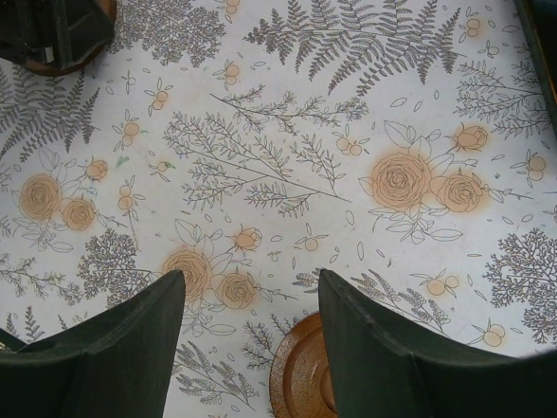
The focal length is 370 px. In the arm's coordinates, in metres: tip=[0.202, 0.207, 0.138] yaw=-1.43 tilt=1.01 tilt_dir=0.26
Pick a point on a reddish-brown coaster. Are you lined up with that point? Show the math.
Reddish-brown coaster: at (303, 403)
Spot straight below the gripper: (286, 279)
Gap right in the image ≈ 0.011 m
Gap up in the image ≈ -0.083 m
Image right, in the arm's axes = (cos(yaw), sin(yaw)) = (cos(-1.43), sin(-1.43)) = (0.140, -0.990)
Image up, in the arm's axes = (-sin(yaw), cos(yaw)) = (0.990, 0.140)
Move = gap right * image right + gap up * image up = 0.011 * (0.140, -0.990) + (-0.083) * (0.990, 0.140) = (-0.081, -0.023) m
Goal = tip + move = (0.202, 0.207) + (-0.081, -0.023) = (0.121, 0.184) m
Distance to move = sqrt((-0.081)^2 + (-0.023)^2) = 0.084 m
Lined up (within 0.02 m)? 0.084 >= 0.02, so no
